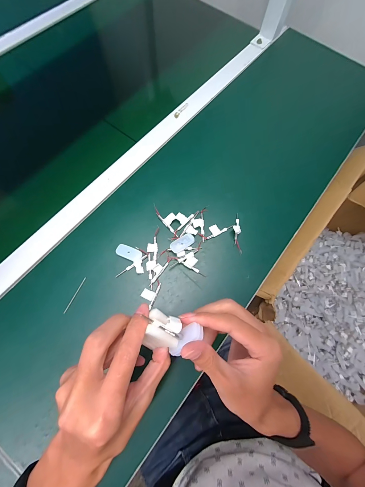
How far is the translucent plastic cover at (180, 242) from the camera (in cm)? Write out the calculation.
Edges: (170, 250), (194, 236)
True span: about 4.5 cm
Span in pixels = sqrt((194 - 170)^2 + (250 - 236)^2) = 28 px
Focal length: about 220 px
Depth = focal length * true span / span in pixels = 220 * 4.5 / 28 = 35.4 cm
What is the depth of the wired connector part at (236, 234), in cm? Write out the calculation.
Edges: (236, 215), (240, 253)
True span: about 6.7 cm
Span in pixels = sqrt((240 - 236)^2 + (253 - 215)^2) = 38 px
Depth = focal length * true span / span in pixels = 220 * 6.7 / 38 = 38.8 cm
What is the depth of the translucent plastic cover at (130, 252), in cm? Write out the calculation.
Edges: (116, 247), (141, 258)
True span: about 4.4 cm
Span in pixels = sqrt((141 - 116)^2 + (258 - 247)^2) = 27 px
Depth = focal length * true span / span in pixels = 220 * 4.4 / 27 = 35.9 cm
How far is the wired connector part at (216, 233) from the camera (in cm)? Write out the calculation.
Edges: (204, 238), (232, 226)
True span: about 5.2 cm
Span in pixels = sqrt((232 - 204)^2 + (238 - 226)^2) = 30 px
Depth = focal length * true span / span in pixels = 220 * 5.2 / 30 = 38.1 cm
